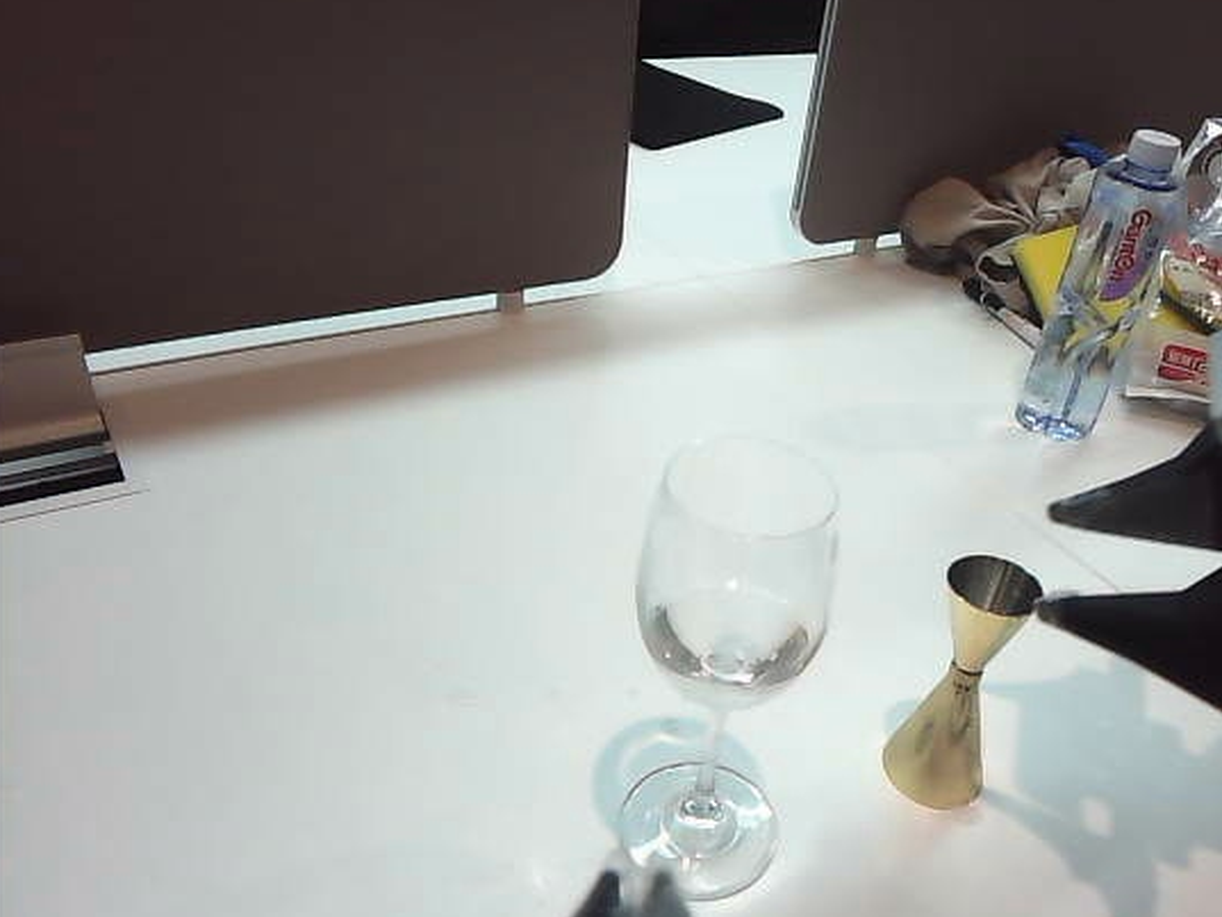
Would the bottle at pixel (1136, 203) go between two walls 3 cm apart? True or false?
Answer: false
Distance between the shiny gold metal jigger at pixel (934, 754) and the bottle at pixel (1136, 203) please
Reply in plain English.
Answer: The vector from the shiny gold metal jigger at pixel (934, 754) to the bottle at pixel (1136, 203) has a length of 42.6 cm.
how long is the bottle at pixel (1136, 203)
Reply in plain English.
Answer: The overall length of the bottle at pixel (1136, 203) works out to 24.1 cm.
